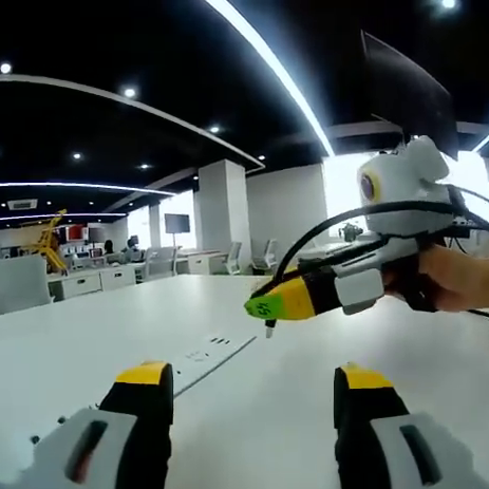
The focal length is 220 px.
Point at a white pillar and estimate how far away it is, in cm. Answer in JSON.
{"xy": [224, 206], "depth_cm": 398.0}
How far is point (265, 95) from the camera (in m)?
2.322
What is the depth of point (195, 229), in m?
5.634
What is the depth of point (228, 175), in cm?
391.3
